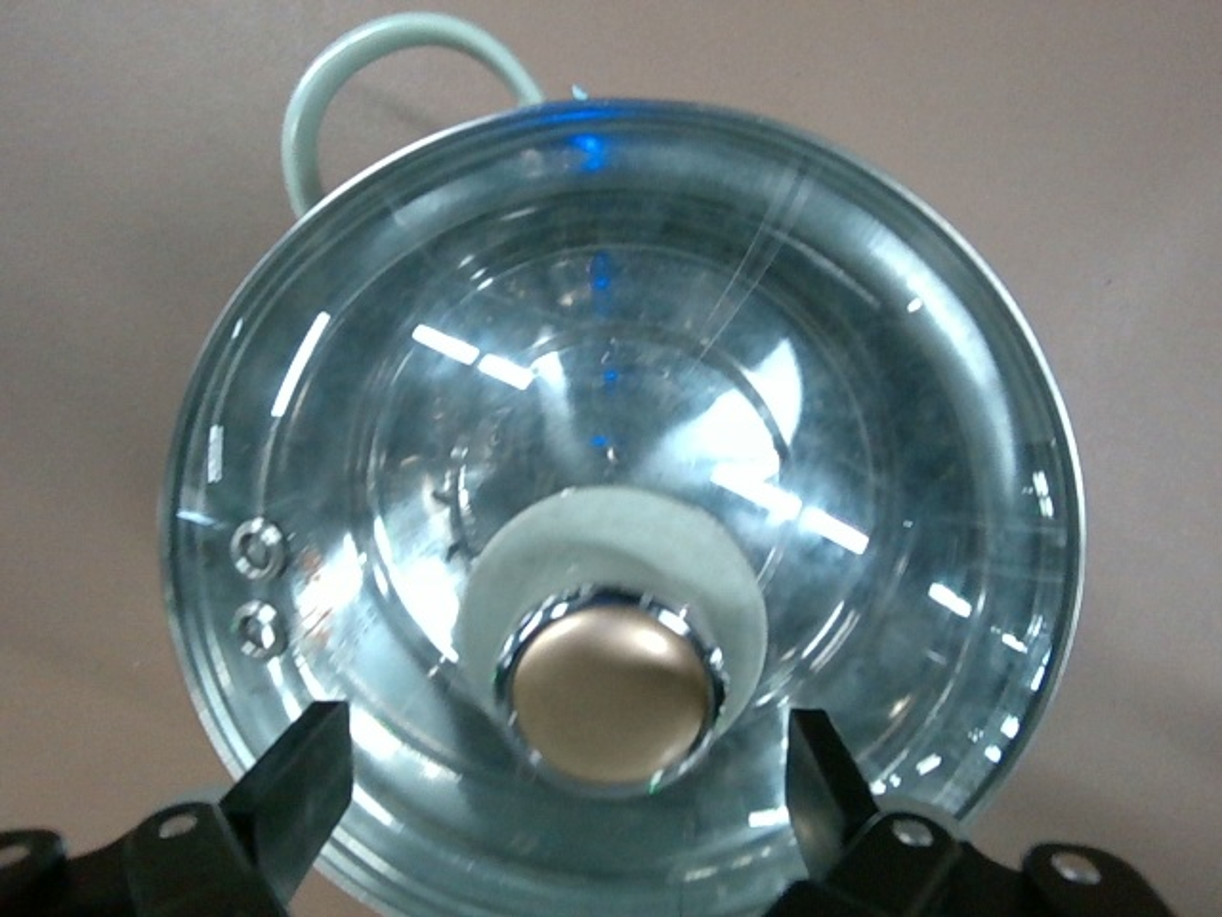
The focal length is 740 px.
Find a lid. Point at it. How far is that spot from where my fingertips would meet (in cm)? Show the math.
Where the fingertips would meet: pixel (570, 746), depth ~ 16.4 cm
Lid: pixel (516, 300), depth ~ 22.0 cm
Ahead = object depth - fingertip depth = 22.0 - 16.4 = 5.6 cm
Right of the fingertips ~ -2.0 cm
Down from the fingertips ~ -11.2 cm
Distance = sqrt(ahead**2 + right**2 + down**2) = sqrt(5.6**2 + (-2.0)**2 + (-11.2)**2) = 12.7 cm
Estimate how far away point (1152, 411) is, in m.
0.316
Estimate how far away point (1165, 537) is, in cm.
32.6
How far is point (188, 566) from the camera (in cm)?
19.5
